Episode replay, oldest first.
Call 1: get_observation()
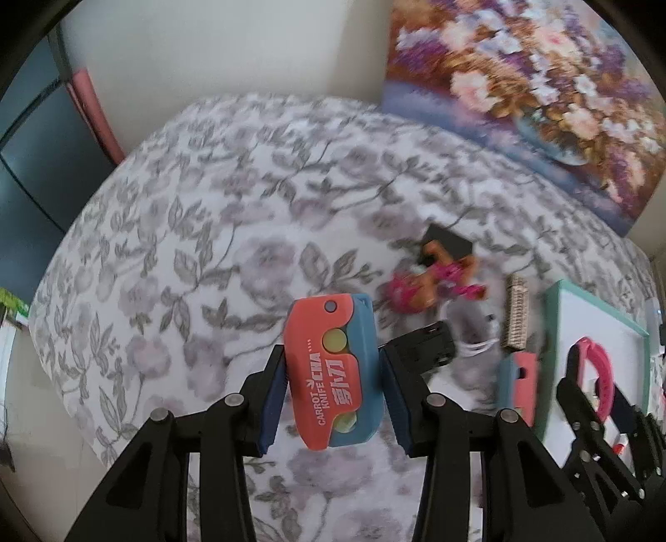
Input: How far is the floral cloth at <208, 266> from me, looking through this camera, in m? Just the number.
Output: 0.250
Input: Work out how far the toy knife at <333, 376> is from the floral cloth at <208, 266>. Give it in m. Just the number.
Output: 0.207
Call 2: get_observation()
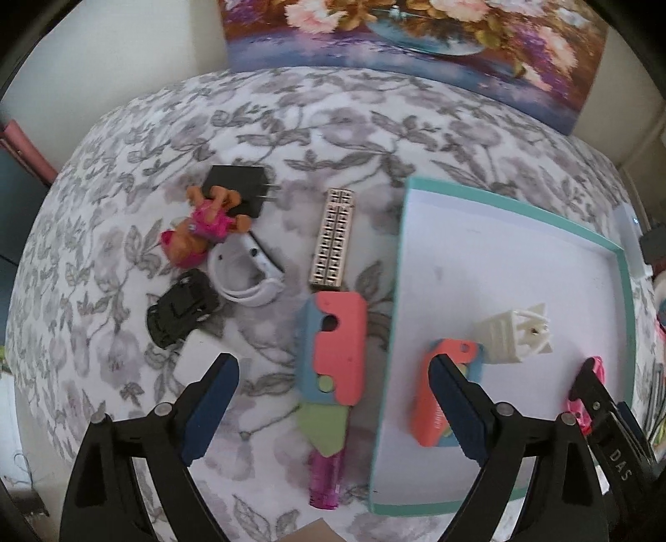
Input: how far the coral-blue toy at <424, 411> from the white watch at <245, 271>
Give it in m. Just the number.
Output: 0.159
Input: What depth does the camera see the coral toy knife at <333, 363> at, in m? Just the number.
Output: 0.146
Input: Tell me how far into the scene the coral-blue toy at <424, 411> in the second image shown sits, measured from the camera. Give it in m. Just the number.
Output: 0.133
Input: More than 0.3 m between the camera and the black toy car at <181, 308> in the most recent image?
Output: Nope
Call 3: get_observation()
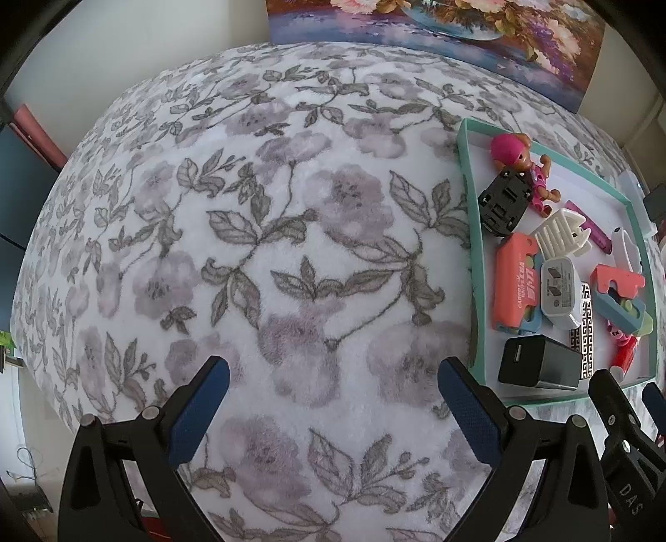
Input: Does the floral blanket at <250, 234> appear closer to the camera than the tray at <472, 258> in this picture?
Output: Nope
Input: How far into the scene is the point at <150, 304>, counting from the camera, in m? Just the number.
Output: 0.175
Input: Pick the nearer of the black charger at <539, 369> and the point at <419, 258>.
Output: black charger at <539, 369>
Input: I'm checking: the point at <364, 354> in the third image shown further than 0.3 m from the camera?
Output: Nope
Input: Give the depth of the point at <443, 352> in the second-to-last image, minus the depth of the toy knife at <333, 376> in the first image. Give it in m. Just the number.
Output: 0.039
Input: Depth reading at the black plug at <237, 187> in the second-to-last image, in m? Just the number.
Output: 0.183
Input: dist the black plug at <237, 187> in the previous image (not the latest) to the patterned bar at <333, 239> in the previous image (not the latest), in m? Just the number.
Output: 0.089
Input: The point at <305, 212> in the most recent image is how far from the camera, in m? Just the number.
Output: 0.186
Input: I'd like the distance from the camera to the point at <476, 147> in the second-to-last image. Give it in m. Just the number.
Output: 0.217
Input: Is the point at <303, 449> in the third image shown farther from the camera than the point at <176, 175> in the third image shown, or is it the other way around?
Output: point at <176, 175> in the third image shown
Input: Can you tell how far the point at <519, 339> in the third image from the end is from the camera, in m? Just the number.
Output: 0.192
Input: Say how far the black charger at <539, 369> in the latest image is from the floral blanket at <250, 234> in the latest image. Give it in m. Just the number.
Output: 0.214
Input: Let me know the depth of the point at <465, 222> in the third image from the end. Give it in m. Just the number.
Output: 0.266
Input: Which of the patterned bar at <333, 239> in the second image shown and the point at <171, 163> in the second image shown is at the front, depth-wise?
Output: patterned bar at <333, 239> in the second image shown
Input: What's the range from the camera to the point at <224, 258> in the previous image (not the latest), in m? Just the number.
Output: 0.188
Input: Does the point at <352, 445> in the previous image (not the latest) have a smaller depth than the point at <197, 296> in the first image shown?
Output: Yep
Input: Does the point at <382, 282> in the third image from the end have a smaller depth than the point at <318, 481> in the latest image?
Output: Nope
